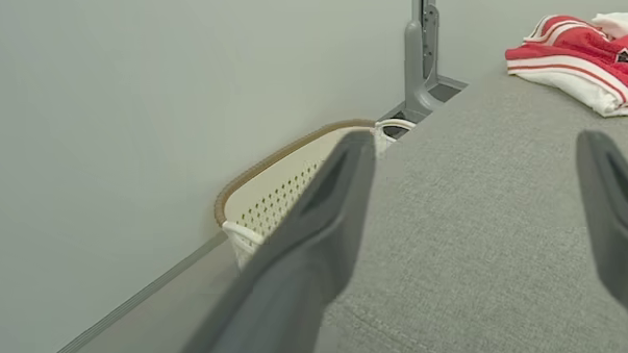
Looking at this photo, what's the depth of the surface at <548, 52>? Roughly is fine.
About 0.46 meters
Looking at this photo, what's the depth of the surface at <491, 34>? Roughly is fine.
About 0.98 meters
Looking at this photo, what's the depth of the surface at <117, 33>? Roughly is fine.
About 0.56 meters
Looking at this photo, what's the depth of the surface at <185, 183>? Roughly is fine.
About 0.69 meters
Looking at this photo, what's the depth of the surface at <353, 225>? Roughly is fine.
About 0.09 meters
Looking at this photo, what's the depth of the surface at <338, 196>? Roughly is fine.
About 0.09 meters
